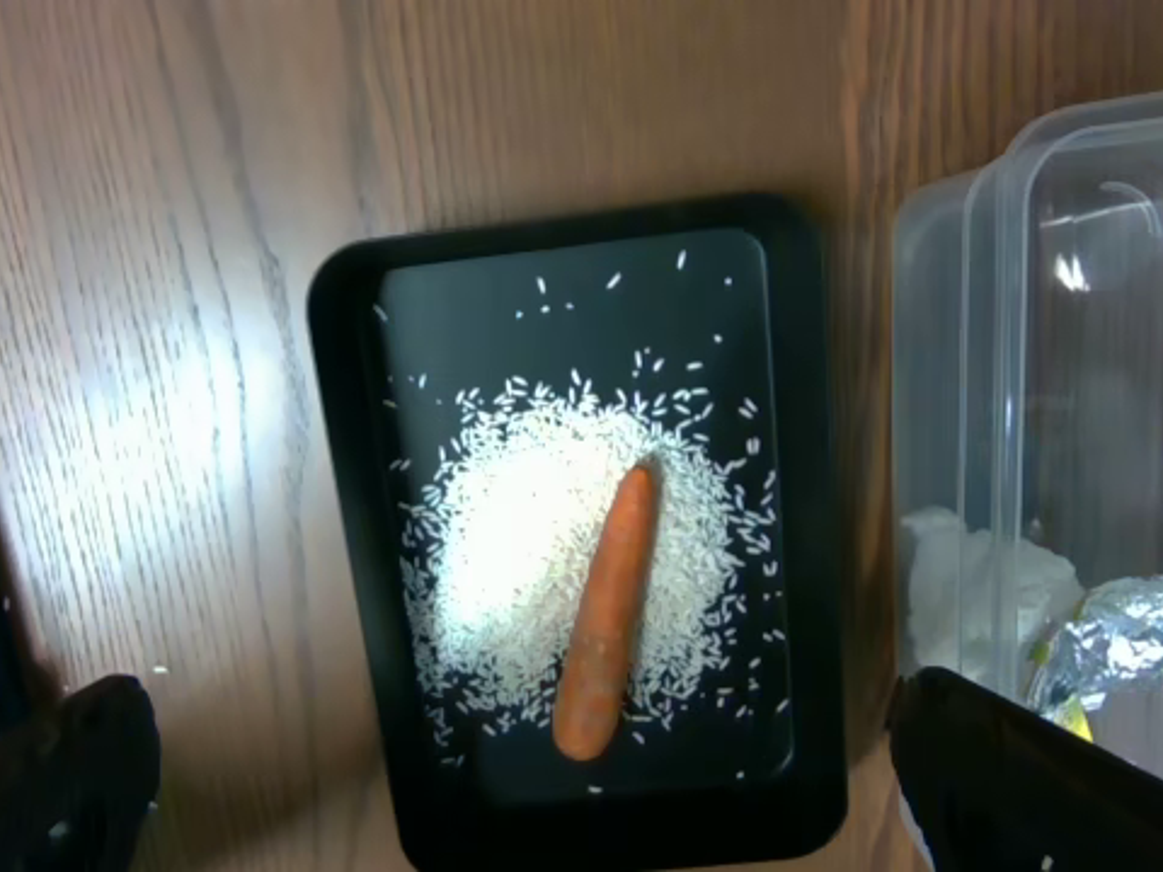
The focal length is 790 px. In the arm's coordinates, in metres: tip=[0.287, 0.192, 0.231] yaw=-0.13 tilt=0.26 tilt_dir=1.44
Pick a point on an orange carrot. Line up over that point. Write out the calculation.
Orange carrot: pixel (594, 679)
Going straight down, the gripper lands at: (514, 407)
Gap right in the image ≈ 0.034 m
Gap up in the image ≈ -0.113 m
Image right, in the arm's axes = (cos(yaw), sin(yaw)) = (cos(-0.13), sin(-0.13)) = (0.992, -0.130)
Image up, in the arm's axes = (-sin(yaw), cos(yaw)) = (0.130, 0.992)
Move = gap right × image right + gap up × image up = 0.034 × (0.992, -0.130) + (-0.113) × (0.130, 0.992) = (0.019, -0.117) m
Goal = tip + move = (0.287, 0.192) + (0.019, -0.117) = (0.306, 0.075) m
Distance to move = √(0.019² + (-0.117)²) = 0.119 m
Lined up to begin with (within 0.02 m)? 0.119 ≥ 0.02, so no
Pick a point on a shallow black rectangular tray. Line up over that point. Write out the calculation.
Shallow black rectangular tray: pixel (502, 810)
Going straight down, the gripper lands at: (514, 407)
Gap right in the image ≈ -0.005 m
Gap up in the image ≈ -0.193 m
Image right, in the arm's axes = (cos(yaw), sin(yaw)) = (cos(-0.13), sin(-0.13)) = (0.992, -0.130)
Image up, in the arm's axes = (-sin(yaw), cos(yaw)) = (0.130, 0.992)
Move = gap right × image right + gap up × image up = -0.005 × (0.992, -0.130) + (-0.193) × (0.130, 0.992) = (-0.030, -0.191) m
Goal = tip + move = (0.287, 0.192) + (-0.030, -0.191) = (0.257, 0.001) m
Distance to move = √((-0.030)² + (-0.191)²) = 0.193 m
Lined up to begin with (within 0.02 m)? 0.193 ≥ 0.02, so no
